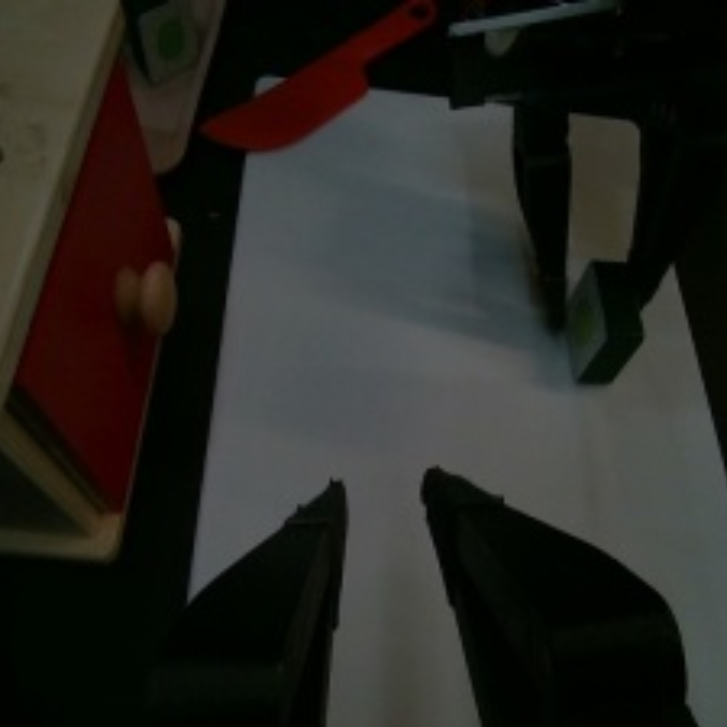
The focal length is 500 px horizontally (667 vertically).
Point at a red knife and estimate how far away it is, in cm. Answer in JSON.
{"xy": [318, 95], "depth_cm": 33.9}
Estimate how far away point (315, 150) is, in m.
0.324
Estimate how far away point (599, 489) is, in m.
0.261
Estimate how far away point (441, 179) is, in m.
0.326
